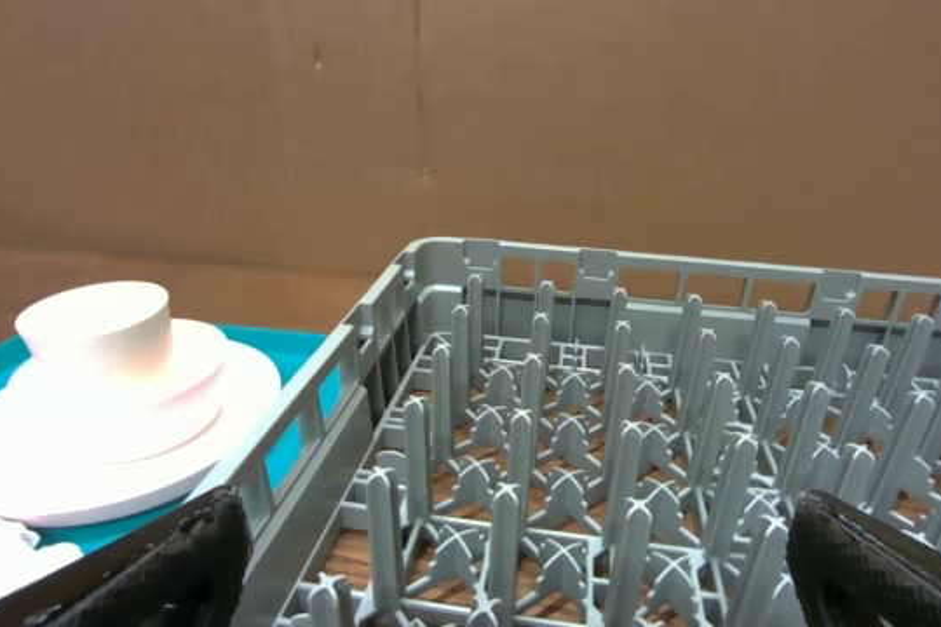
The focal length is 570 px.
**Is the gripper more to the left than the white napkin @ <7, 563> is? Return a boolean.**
false

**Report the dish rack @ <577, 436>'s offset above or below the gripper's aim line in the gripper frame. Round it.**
15 centimetres down

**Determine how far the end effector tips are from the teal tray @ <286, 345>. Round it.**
approximately 43 centimetres

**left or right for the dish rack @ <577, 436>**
right

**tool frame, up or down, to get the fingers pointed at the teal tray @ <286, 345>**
down

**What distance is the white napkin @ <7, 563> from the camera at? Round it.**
approximately 27 centimetres

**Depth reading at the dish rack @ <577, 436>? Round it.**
approximately 36 centimetres

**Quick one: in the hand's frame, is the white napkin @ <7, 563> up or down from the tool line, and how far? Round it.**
15 centimetres down

